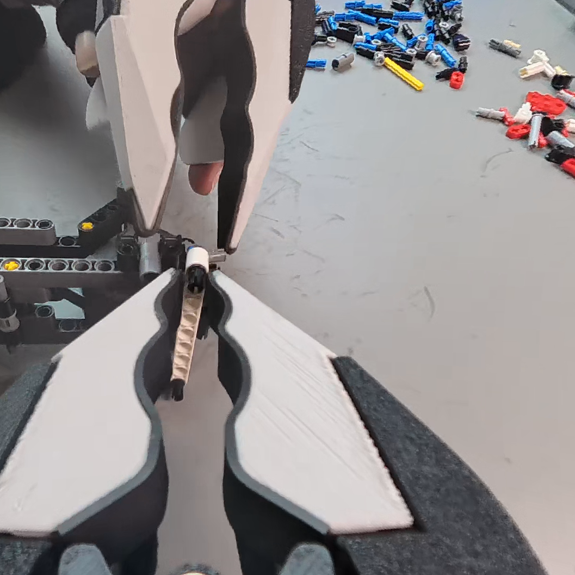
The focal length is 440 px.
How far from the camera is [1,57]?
27.7 cm

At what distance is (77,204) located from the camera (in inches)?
9.20

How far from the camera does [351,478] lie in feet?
0.24

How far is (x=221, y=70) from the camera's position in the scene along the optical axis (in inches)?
7.13

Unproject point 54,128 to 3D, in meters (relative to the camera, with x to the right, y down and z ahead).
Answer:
(-0.155, -0.104, 0.266)

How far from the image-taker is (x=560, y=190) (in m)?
0.31

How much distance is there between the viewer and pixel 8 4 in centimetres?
25.6

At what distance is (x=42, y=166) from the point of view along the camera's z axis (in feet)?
0.81

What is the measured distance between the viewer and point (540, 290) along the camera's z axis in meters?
0.26

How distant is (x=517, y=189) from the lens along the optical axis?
300 mm
